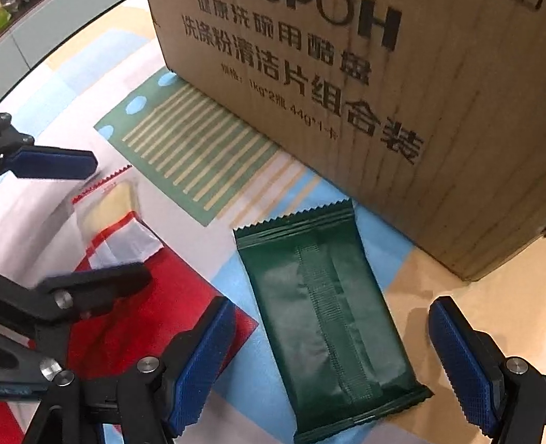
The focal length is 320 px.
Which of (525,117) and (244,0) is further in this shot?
(244,0)

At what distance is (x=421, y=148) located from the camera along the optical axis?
85 mm

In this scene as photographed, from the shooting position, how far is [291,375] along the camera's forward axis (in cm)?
10.7

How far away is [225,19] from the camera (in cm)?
11.0

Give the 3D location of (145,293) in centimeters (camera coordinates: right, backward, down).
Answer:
(-6.1, -13.9, 3.3)

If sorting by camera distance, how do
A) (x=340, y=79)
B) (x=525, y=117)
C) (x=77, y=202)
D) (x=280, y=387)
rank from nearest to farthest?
(x=525, y=117)
(x=340, y=79)
(x=280, y=387)
(x=77, y=202)

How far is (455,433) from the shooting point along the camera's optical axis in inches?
3.65

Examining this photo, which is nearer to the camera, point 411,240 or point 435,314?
point 435,314

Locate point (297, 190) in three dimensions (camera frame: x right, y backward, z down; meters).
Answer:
(0.012, -0.153, -0.015)

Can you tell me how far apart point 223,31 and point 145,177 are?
9.0 cm

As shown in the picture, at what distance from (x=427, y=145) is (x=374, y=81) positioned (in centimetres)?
2.4

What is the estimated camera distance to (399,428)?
0.099 m

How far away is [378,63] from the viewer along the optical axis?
0.075 metres

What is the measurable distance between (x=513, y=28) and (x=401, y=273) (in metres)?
0.107

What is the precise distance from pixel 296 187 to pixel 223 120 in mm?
65

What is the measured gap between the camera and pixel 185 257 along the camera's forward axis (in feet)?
0.477

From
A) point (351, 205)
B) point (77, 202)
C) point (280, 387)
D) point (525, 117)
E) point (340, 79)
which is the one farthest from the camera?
point (77, 202)

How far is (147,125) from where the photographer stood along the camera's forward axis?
0.190 metres

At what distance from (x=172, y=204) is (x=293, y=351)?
94mm

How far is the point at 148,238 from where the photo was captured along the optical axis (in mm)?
144

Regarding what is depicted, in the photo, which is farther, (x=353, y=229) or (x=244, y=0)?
(x=353, y=229)

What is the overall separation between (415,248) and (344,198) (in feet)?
0.133

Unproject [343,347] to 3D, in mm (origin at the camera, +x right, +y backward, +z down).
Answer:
(24, -108, 46)
